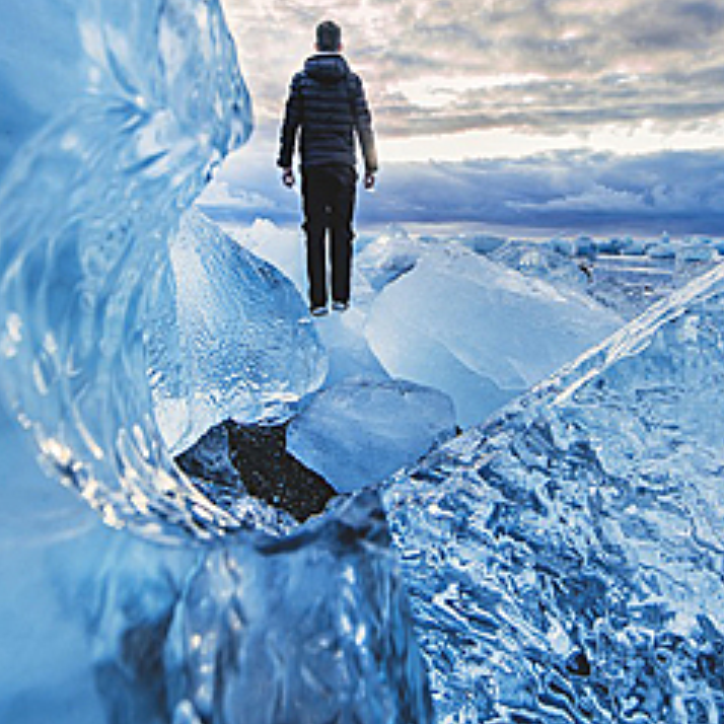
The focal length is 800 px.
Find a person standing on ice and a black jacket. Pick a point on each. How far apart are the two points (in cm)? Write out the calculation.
Person standing on ice: at (327, 162), depth ≈ 492.8 cm
Black jacket: at (327, 117), depth ≈ 490.8 cm
Difference across the image ≈ 27.7 cm
Depth difference = 492.8 - 490.8 = 2.0 cm
Distance = √(difference across the image² + depth difference²) = √(27.7² + 2.0²) = 27.8 cm
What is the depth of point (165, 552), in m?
1.463
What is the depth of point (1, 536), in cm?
140.6
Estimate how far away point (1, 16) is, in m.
1.440
